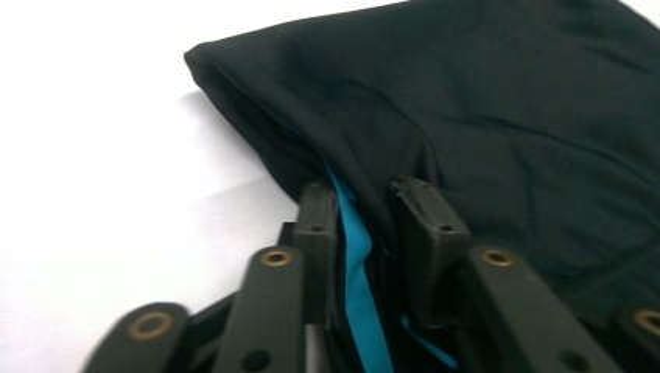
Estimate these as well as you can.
camera proximity the point at (408, 42) vs the point at (224, 108) - The point at (224, 108)
camera proximity the point at (27, 344) vs the point at (481, 289) - The point at (481, 289)
the blue strip at pixel (354, 257) z distance from camera - 3.3 in
